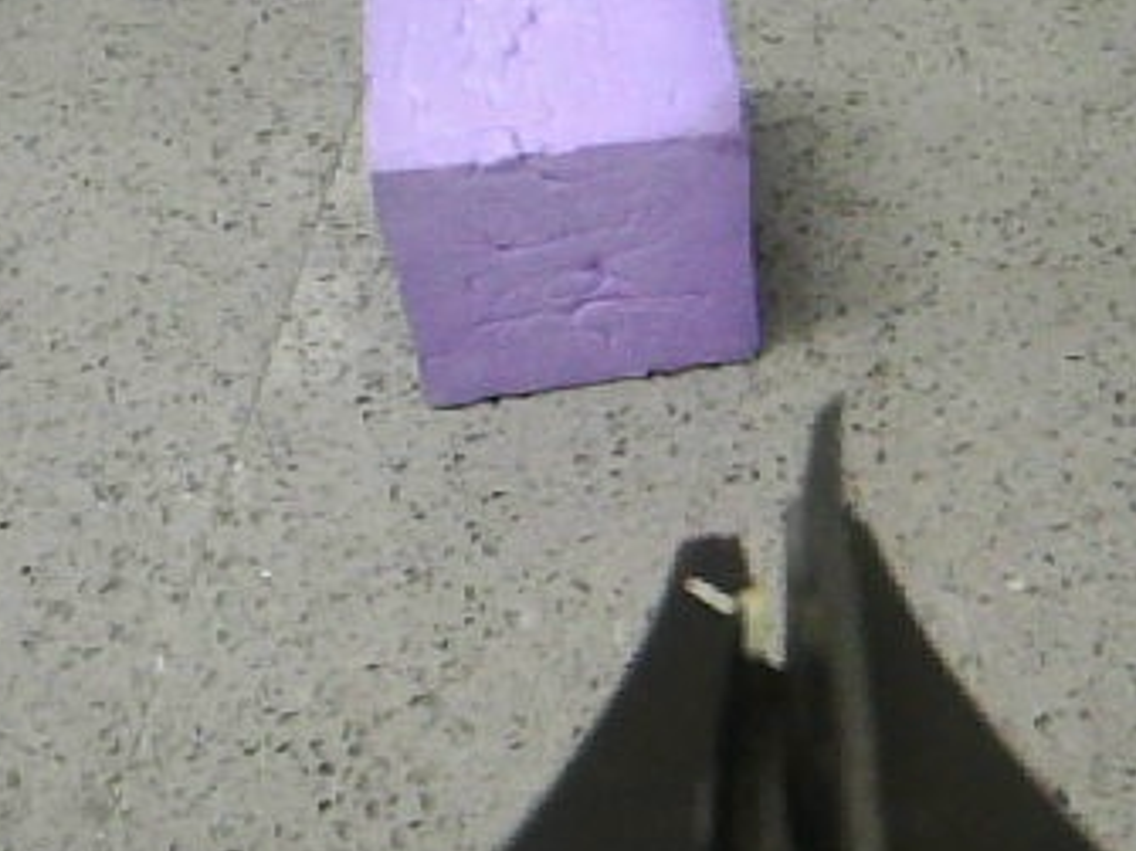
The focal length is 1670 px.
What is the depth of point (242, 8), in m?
0.37
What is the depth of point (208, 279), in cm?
31.4
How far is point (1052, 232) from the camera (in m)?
0.32
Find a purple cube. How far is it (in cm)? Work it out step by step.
Location: (561, 154)
Edge pixels: (369, 171), (742, 118)
Apparent size = sqrt((742 - 369)^2 + (171 - 118)^2) = 377 px
Physical size: about 5.7 cm
Depth = focal length * physical size / apparent size = 1670 * 5.7 / 377 = 25.2 cm
